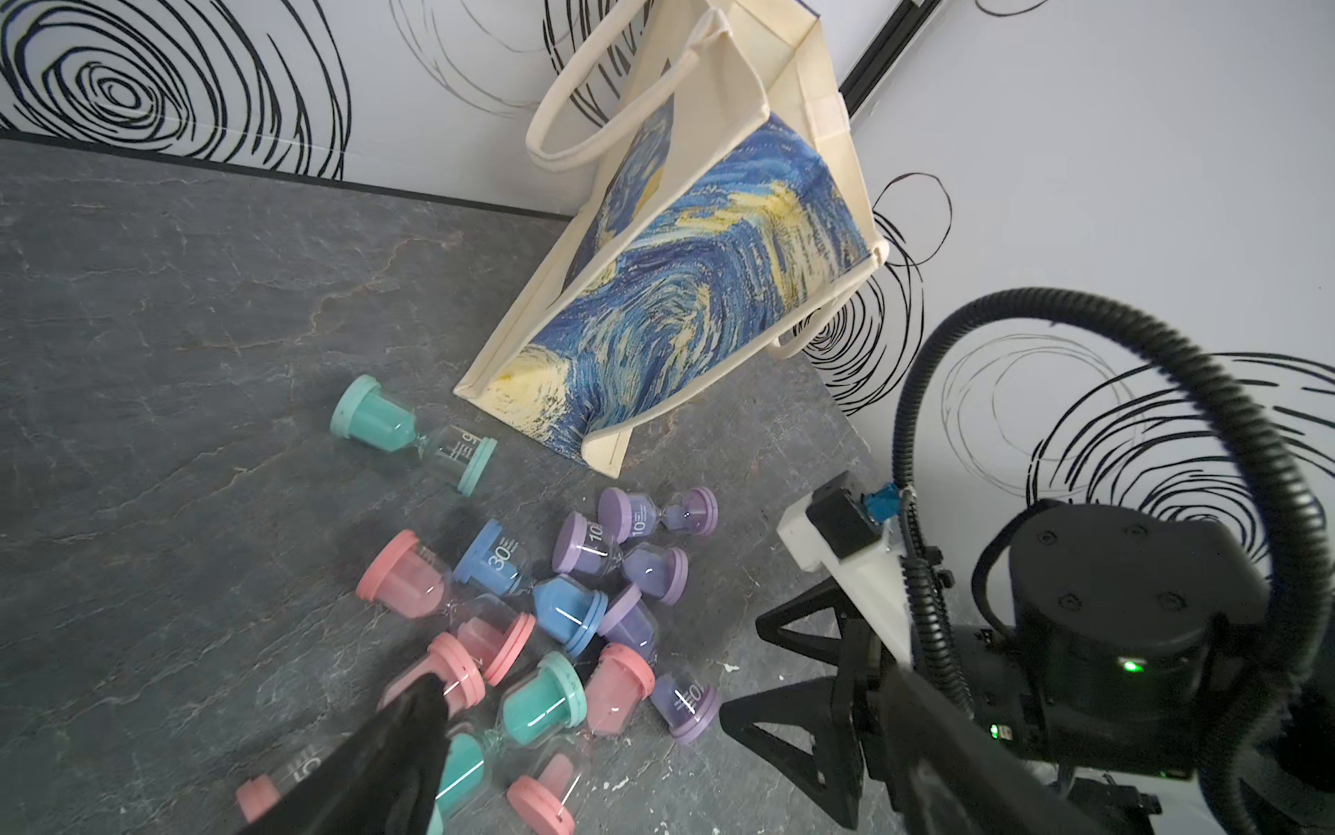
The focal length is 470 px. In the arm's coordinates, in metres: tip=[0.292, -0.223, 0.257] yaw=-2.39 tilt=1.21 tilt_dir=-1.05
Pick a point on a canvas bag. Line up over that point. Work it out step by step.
Canvas bag: at (720, 245)
Where the gripper would land: (431, 775)
Gap right in the picture ≈ 0.069 m
Gap up in the picture ≈ 0.261 m
Picture right, in the arm's axes = (cos(yaw), sin(yaw)) = (cos(-2.39), sin(-2.39)) = (-0.731, -0.683)
Picture up, in the arm's axes = (-sin(yaw), cos(yaw)) = (0.683, -0.731)
Move = gap right · picture right + gap up · picture up = 0.069 · (-0.731, -0.683) + 0.261 · (0.683, -0.731) = (0.128, -0.238) m
Target = tip + move = (0.292, -0.223) + (0.128, -0.238) = (0.420, -0.461) m
Length of the move = √(0.128² + (-0.238)²) = 0.270 m
Lined up before the move (within 0.02 m)? 0.270 ≥ 0.02, so no
